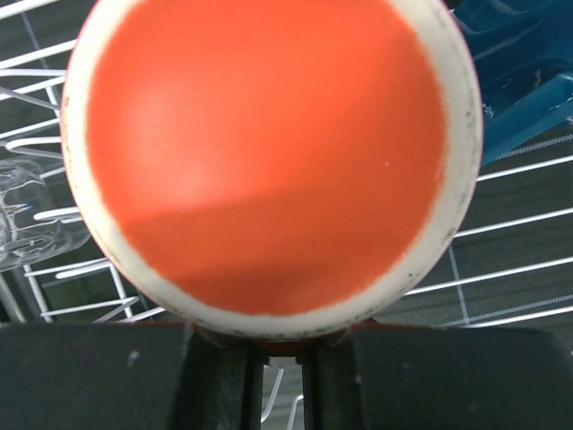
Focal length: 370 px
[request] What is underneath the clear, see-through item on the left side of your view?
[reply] The white wire rack is underneath it.
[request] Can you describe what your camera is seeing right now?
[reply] I see a round orange object with a pale rim close up at my dark gripper, above a white wire rack that also has a clear glass item on the left and a blue item at the upper right.
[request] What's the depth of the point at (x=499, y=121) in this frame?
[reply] 5.5 in
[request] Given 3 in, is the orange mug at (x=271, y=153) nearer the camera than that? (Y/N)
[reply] Y
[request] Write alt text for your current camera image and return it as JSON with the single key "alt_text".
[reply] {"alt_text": "Close-up from a robot's wrist of a round orange object with an off-white rim at a dark gripper, over a white wire rack"}
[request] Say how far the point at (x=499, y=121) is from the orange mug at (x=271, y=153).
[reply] 4.8 in
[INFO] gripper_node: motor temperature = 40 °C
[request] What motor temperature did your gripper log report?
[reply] The log reported a motor temperature of 40 °C.
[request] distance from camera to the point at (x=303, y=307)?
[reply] 2.4 in
